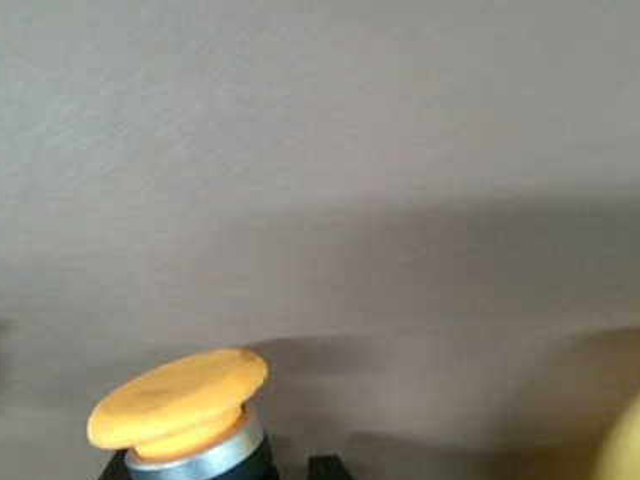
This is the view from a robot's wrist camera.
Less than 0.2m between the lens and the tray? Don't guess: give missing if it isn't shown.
missing

Tell me how far into the scene the spot at pixel <454, 36> sits, measured from the camera. Roughly is fine.
0.16m

Give a pixel on a yellow-capped button, and its distance along the optical axis in m. Don't guess: give missing if it isn't shown.
<180, 406>, 0.13m

distance camera the spot at pixel <99, 382>
Roughly is fine.
0.18m

